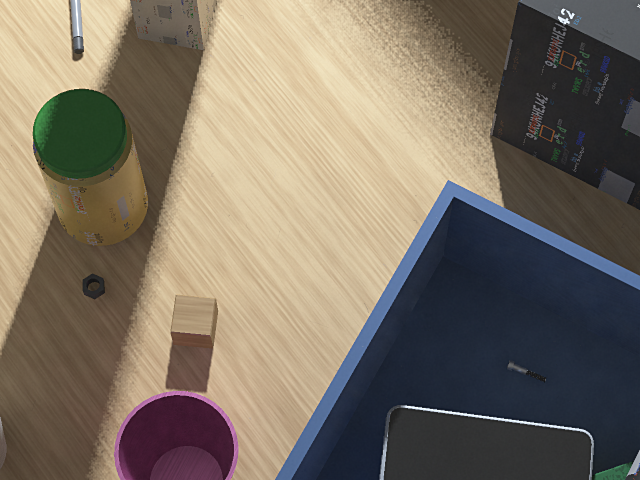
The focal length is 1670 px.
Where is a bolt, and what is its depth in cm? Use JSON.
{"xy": [524, 371], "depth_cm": 125.1}
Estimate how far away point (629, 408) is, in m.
1.25
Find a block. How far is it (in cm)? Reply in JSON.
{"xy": [194, 321], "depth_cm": 124.4}
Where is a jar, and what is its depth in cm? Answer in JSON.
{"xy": [90, 166], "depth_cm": 117.0}
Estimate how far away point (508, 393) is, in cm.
125.1
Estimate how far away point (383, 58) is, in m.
1.36
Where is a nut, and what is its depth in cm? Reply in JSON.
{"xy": [91, 280], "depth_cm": 128.3}
